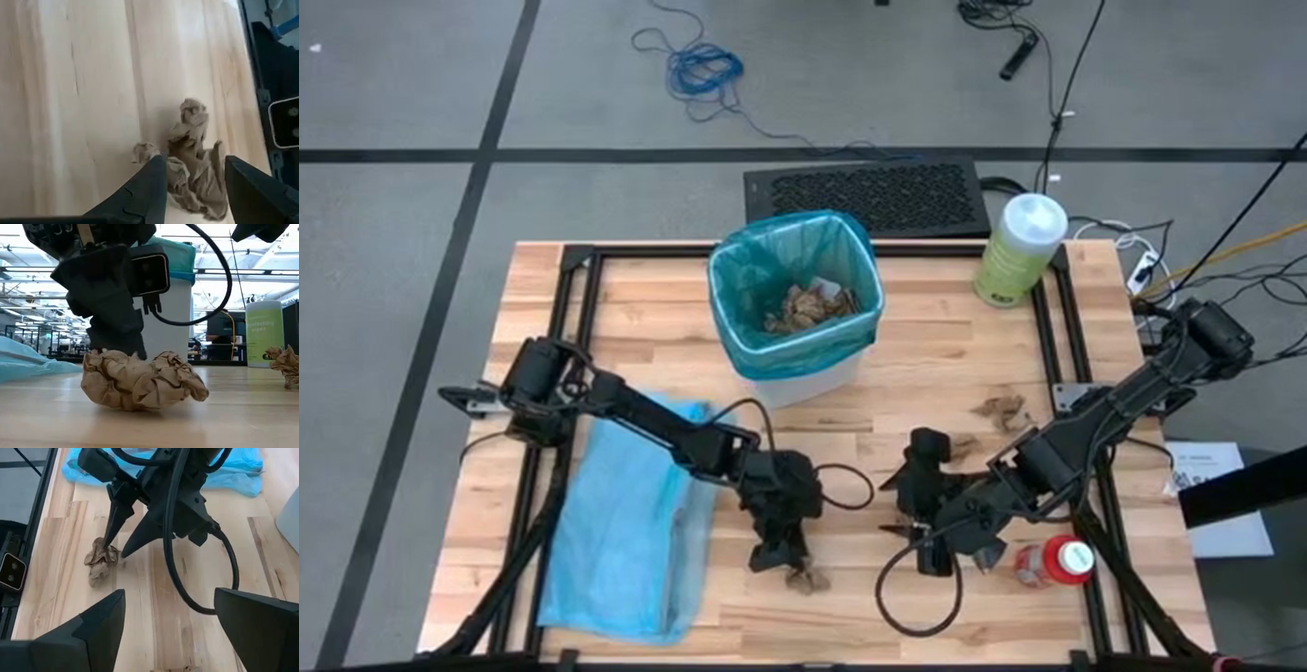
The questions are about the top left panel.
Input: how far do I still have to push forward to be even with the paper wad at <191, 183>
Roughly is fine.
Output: 15 mm
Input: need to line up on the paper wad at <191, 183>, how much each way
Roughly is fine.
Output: 2 mm to the left, 19 mm down
